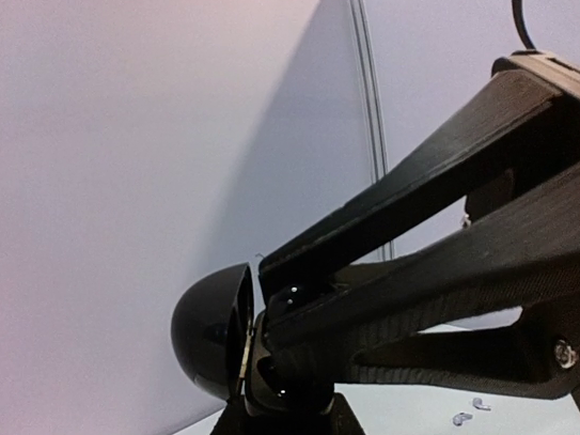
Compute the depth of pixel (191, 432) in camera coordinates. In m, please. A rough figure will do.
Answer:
Looks like 0.50 metres.
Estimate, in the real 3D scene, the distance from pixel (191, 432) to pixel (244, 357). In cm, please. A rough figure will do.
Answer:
Around 54 centimetres.
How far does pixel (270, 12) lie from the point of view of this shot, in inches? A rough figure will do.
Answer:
About 24 inches from the camera.
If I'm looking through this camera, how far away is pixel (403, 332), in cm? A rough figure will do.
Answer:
Estimated at 6 centimetres.
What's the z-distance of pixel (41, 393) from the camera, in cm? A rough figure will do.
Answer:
Estimated at 37 centimetres.
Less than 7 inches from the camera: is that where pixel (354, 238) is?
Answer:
Yes
